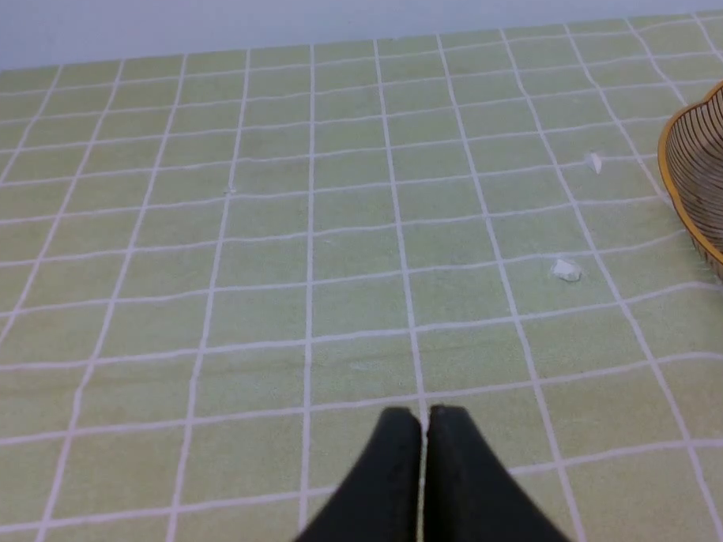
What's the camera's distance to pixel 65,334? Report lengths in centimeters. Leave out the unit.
35.3
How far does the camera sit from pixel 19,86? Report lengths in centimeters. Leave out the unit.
57.9
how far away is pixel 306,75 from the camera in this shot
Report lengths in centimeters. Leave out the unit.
55.0
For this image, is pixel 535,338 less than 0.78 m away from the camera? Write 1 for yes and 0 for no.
1
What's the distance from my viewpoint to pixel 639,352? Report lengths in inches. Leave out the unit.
12.0
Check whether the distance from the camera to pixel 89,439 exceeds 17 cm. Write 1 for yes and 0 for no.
1
